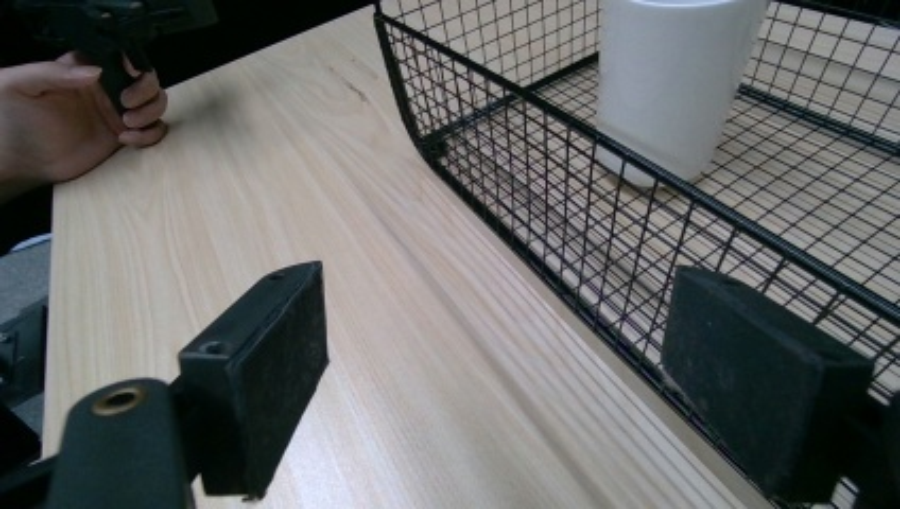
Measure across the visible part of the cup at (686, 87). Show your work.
Actual span ≈ 6.2 cm
Edges: (599, 84), (734, 90)
Span in the image = √((734 − 599)² + (90 − 84)²) = 135 px
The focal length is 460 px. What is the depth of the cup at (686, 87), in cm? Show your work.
Distance from the camera = focal length × actual span ÷ span in the image = 460 × 6.2 ÷ 135 = 21.1 cm
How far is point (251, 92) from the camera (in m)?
0.45
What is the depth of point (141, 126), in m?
0.40
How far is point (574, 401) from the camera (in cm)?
20.1
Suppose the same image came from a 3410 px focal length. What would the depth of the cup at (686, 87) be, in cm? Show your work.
Distance from the camera = focal length × actual span ÷ span in the image = 3410 × 6.2 ÷ 135 = 156.6 cm
